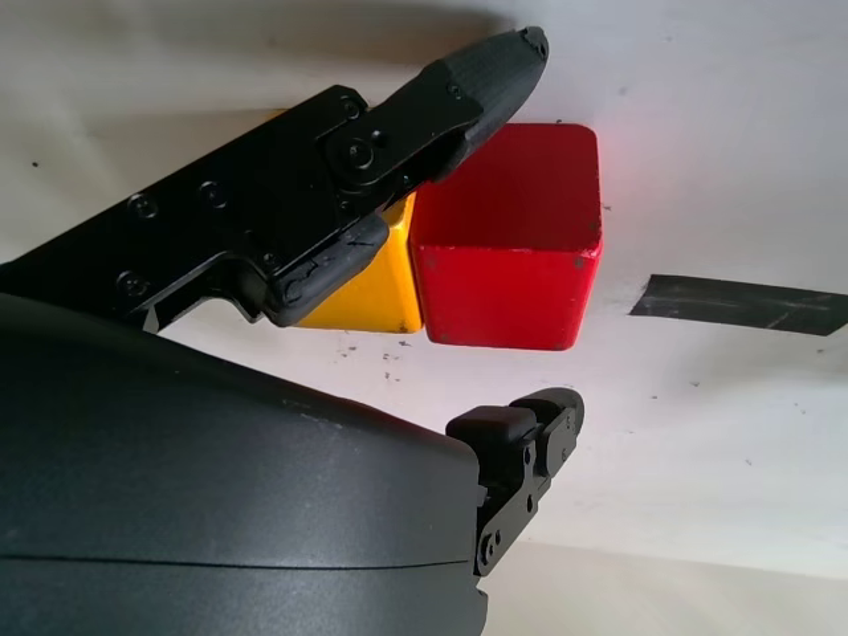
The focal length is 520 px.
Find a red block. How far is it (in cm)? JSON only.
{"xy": [510, 253], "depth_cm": 12.8}
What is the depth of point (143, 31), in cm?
14.3
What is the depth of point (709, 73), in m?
0.13
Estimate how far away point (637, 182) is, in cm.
16.4
